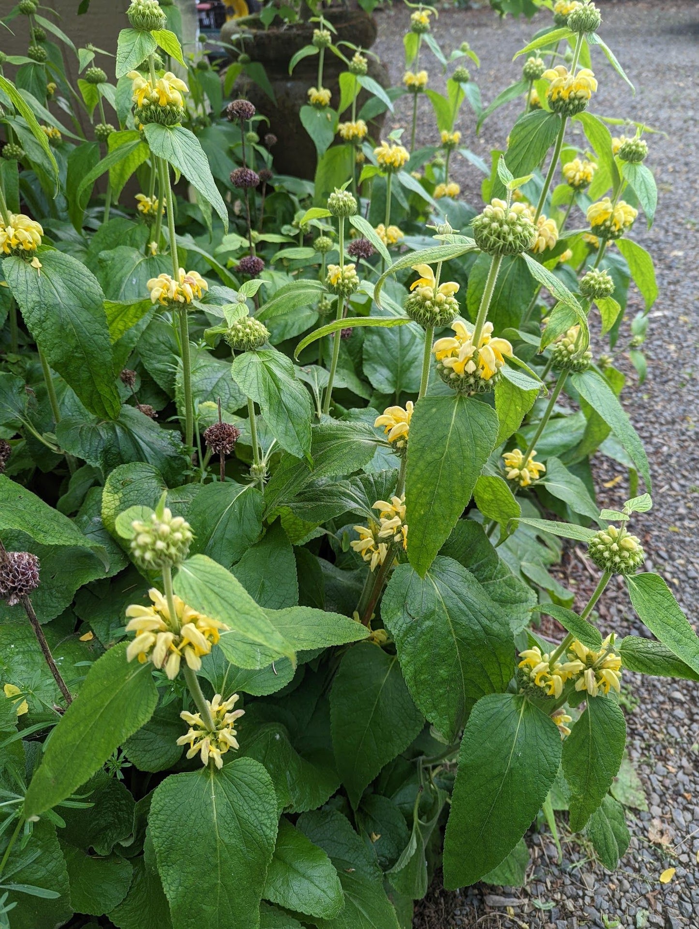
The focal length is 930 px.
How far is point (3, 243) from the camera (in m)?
0.78
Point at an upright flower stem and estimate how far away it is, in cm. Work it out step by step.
Position in the image: (181, 311)
Edge pixels: (161, 158), (192, 445)
Span in pixels = √((192 − 161)² + (445 − 158)²) = 289 px
True span ≈ 26.4 cm
Distance from the camera = focal length × true span ÷ span in pixels = 930 × 26.4 ÷ 289 = 85.0 cm
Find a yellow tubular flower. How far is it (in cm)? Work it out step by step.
Position in the image: (170, 635)
Edge pixels: (126, 627), (217, 641)
Span in pixels = √((217 − 126)² + (641 − 627)²) = 92 px
True span ≈ 5.7 cm
Distance from the camera = focal length × true span ÷ span in pixels = 930 × 5.7 ÷ 92 = 57.6 cm
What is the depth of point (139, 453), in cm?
91.0
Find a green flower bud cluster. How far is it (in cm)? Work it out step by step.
Position in the image: (504, 229)
Edge pixels: (472, 227), (536, 231)
Span in pixels = √((536 − 472)² + (231 − 227)²) = 64 px
True span ≈ 4.4 cm
Distance from the camera = focal length × true span ÷ span in pixels = 930 × 4.4 ÷ 64 = 63.9 cm
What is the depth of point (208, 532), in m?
0.78
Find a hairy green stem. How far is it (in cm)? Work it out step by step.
Position in the image: (547, 413)
Edge pixels: (526, 461), (565, 371)
Span in pixels = √((565 − 526)² + (461 − 371)²) = 98 px
True span ≈ 10.2 cm
Distance from the camera = focal length × true span ÷ span in pixels = 930 × 10.2 ÷ 98 = 96.8 cm
